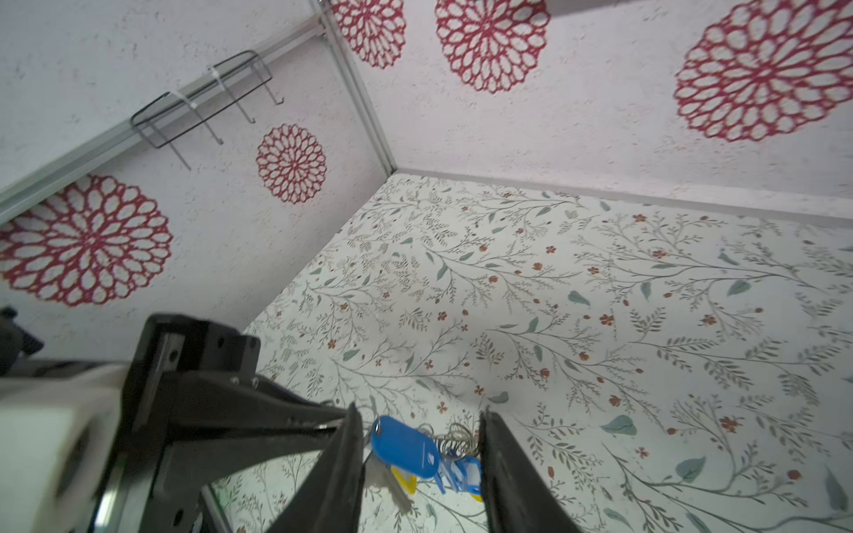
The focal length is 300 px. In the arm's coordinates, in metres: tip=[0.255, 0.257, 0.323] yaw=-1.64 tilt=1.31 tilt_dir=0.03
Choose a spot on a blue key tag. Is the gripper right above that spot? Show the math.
Blue key tag: pixel (404, 448)
Where the gripper would land: below the picture
Error right in the picture ≈ -0.040 m
Error up in the picture ≈ 0.021 m
Picture right, in the arm's axes = (cos(yaw), sin(yaw)) = (cos(-1.64), sin(-1.64)) = (-0.069, -0.998)
Picture up, in the arm's axes = (-sin(yaw), cos(yaw)) = (0.998, -0.069)
Move = error right × picture right + error up × picture up = -0.040 × (-0.069, -0.998) + 0.021 × (0.998, -0.069) = (0.024, 0.038) m
Goal = tip + move = (0.255, 0.257) + (0.024, 0.038) = (0.279, 0.295) m
Distance to move = √(0.024² + 0.038²) = 0.045 m
Lined up (within 0.02 m)? 0.045 ≥ 0.02, so no
